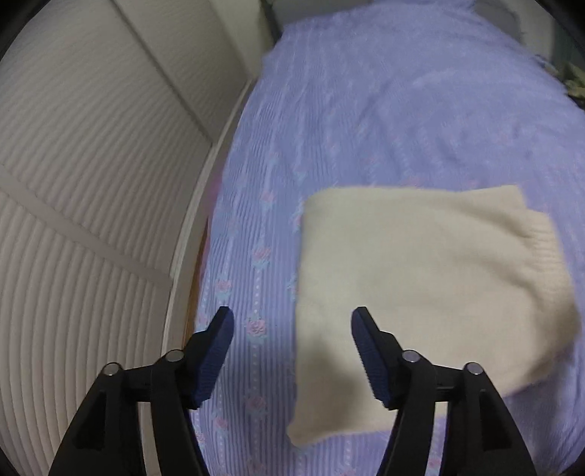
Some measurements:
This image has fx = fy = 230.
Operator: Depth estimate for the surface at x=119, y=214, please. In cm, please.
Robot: Roughly 66.2 centimeters.
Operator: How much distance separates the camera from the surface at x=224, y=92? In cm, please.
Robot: Roughly 134.3 centimeters.
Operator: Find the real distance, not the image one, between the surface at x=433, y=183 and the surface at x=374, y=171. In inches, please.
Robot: Roughly 3.2 inches.
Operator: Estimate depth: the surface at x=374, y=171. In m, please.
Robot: Roughly 0.284 meters.
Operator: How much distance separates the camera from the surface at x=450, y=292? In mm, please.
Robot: Roughly 167 millimeters.
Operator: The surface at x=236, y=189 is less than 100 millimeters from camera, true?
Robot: No.
